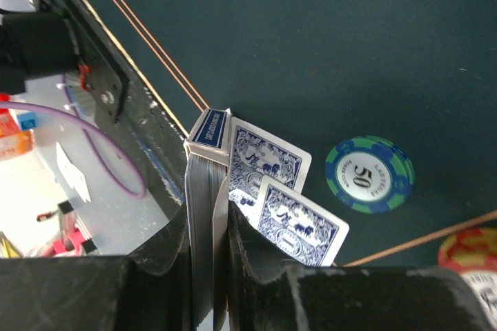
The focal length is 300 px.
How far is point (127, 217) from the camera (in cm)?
44.0
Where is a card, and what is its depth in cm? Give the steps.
Position in the image: (299, 225)
Edge pixels: (257, 202), (338, 251)
Size in the image = √((338 − 257)² + (251 − 202)²) = 95 px
Physical size ≈ 6.3 cm
Depth = focal length × physical size / size in the image = 300 × 6.3 / 95 = 19.9 cm
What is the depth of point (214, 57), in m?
0.198
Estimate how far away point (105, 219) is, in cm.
52.9
